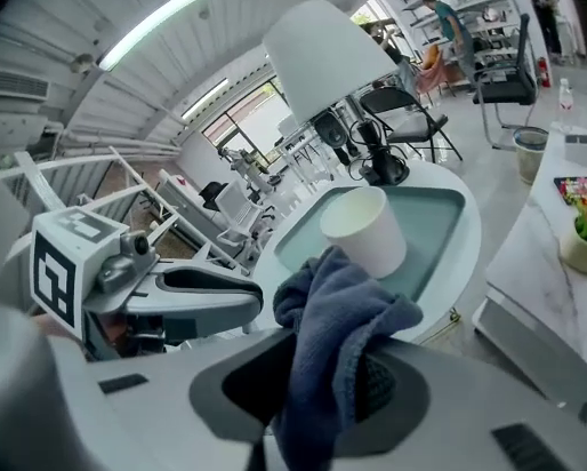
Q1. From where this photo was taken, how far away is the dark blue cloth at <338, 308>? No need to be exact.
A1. Its depth is about 78 millimetres.

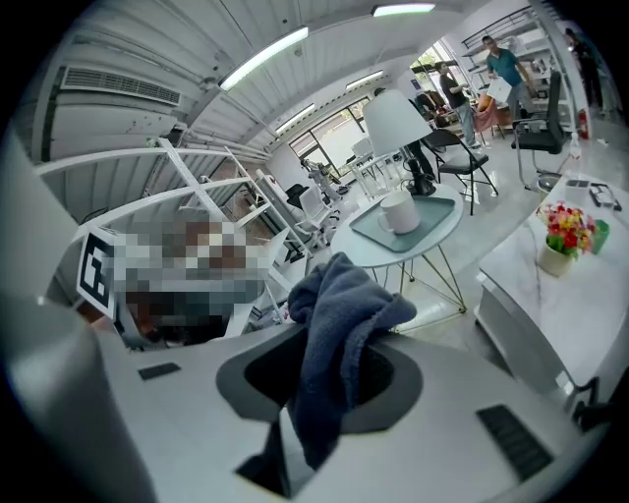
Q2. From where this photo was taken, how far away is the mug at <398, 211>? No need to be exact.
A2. Its depth is about 328 millimetres.

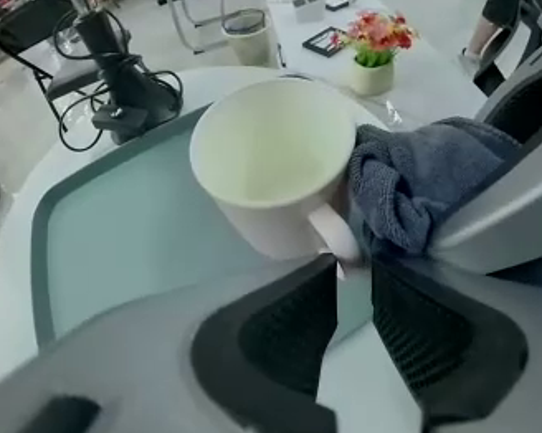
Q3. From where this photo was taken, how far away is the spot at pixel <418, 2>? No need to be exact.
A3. Its depth is about 1473 millimetres.

